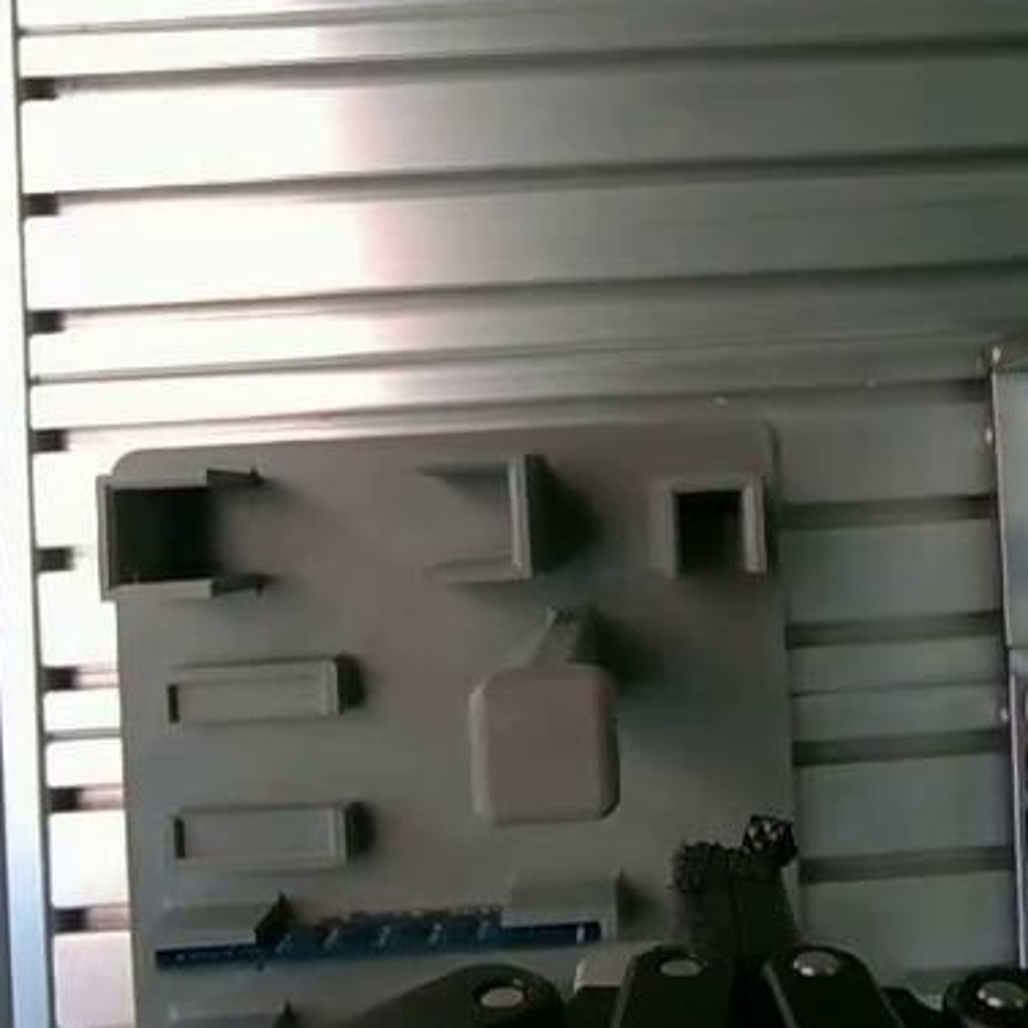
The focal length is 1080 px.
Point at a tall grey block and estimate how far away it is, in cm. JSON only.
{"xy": [542, 741], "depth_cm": 21.4}
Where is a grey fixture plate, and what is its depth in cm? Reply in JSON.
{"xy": [719, 648], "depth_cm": 35.4}
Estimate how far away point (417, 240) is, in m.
0.362
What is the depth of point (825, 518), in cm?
36.4
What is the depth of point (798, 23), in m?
0.367
